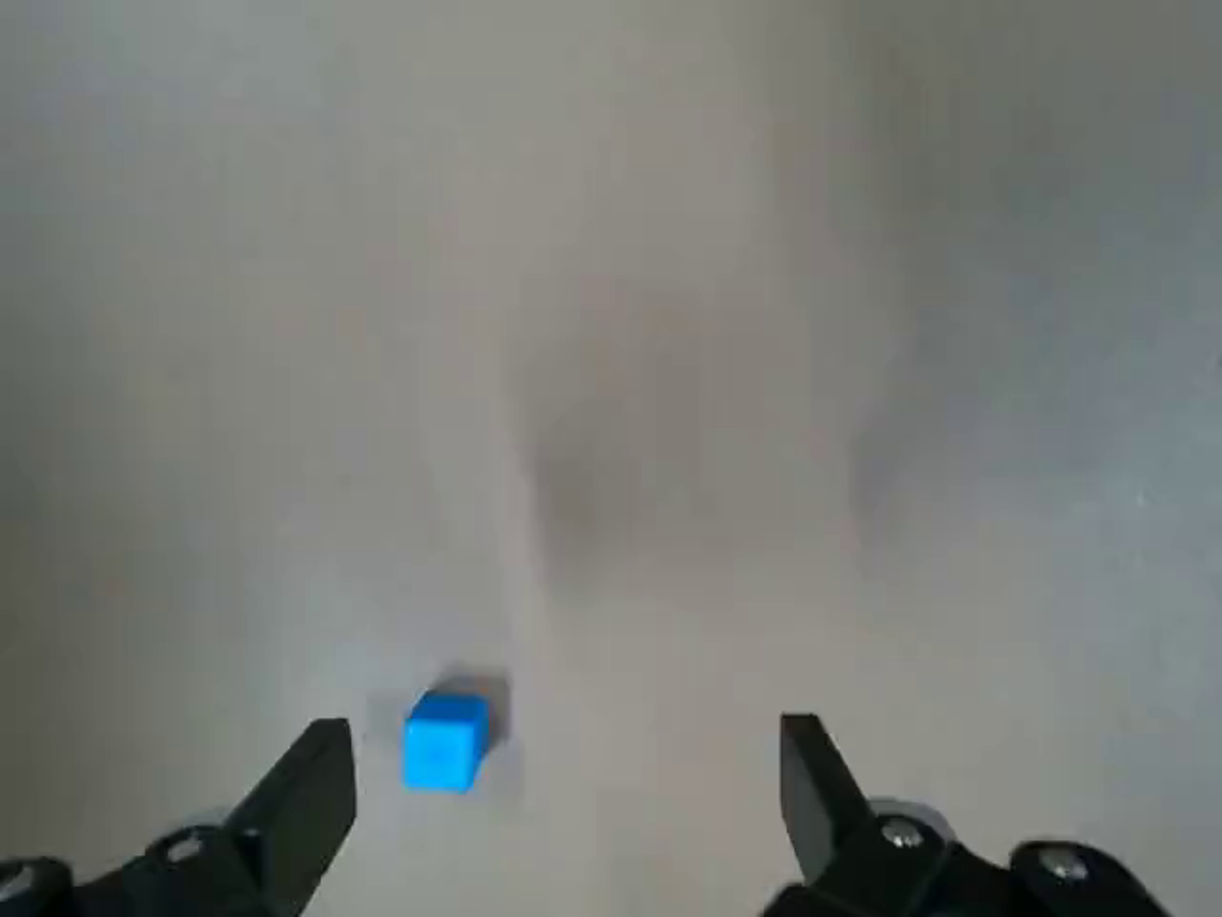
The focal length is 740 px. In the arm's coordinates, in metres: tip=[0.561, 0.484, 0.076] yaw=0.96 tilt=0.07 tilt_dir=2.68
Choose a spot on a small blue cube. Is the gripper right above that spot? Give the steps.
Small blue cube: pixel (447, 725)
Going straight down, the gripper lands at: (588, 630)
Gap right in the picture ≈ -0.039 m
Gap up in the picture ≈ -0.021 m
Picture right, in the arm's axes = (cos(yaw), sin(yaw)) = (cos(0.96), sin(0.96)) = (0.574, 0.819)
Picture up, in the arm's axes = (-sin(yaw), cos(yaw)) = (-0.819, 0.574)
Move = gap right × picture right + gap up × picture up = -0.039 × (0.574, 0.819) + (-0.021) × (-0.819, 0.574) = (-0.005, -0.044) m
Target = tip + move = (0.561, 0.484) + (-0.005, -0.044) = (0.556, 0.440) m
Distance to move = √((-0.005)² + (-0.044)²) = 0.044 m
Lined up (within 0.02 m)? 0.044 ≥ 0.02, so no
